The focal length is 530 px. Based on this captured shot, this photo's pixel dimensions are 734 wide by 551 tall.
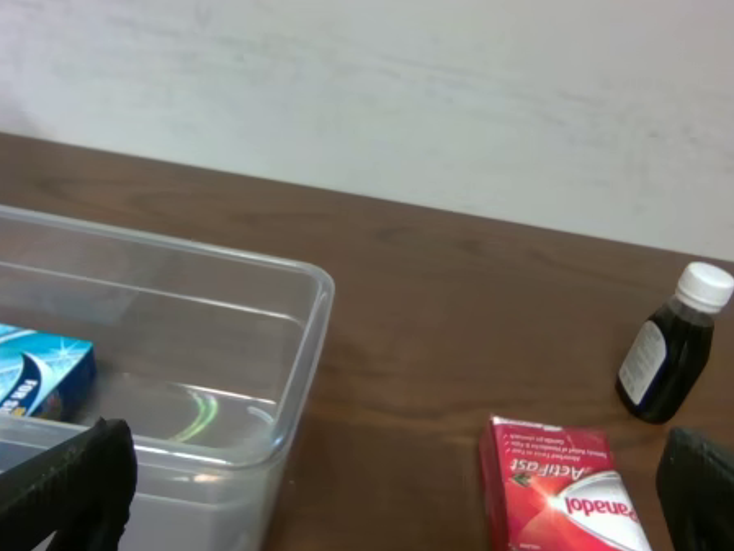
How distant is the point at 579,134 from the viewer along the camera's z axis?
55.6 centimetres

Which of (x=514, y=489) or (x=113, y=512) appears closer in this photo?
(x=113, y=512)

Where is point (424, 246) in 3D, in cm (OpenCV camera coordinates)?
(5.8, -3.0, 52.9)

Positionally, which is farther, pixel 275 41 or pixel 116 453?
pixel 275 41

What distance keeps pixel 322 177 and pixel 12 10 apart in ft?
1.132

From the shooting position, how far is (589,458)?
273 millimetres

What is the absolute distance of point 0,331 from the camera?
0.296 m

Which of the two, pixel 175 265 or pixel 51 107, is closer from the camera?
pixel 175 265

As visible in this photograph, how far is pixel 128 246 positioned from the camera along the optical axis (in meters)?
0.276

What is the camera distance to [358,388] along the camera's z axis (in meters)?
0.349

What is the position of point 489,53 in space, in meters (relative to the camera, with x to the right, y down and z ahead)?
(0.123, -0.223, 0.524)

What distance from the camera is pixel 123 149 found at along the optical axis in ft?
1.985

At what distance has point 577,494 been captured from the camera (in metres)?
0.254

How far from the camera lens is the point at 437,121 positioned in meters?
0.562

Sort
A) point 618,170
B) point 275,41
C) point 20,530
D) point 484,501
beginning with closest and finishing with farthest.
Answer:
point 20,530
point 484,501
point 275,41
point 618,170

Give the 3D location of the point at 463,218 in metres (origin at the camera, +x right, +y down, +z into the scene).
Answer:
(0.111, -0.065, 0.601)

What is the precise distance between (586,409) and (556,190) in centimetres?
30.3

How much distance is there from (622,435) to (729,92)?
402 mm

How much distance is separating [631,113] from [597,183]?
8.1 centimetres

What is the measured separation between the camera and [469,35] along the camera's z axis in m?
0.517

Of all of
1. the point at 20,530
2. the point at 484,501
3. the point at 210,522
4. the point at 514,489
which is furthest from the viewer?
the point at 484,501

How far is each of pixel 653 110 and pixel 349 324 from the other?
40.1cm

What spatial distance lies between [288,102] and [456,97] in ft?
0.582
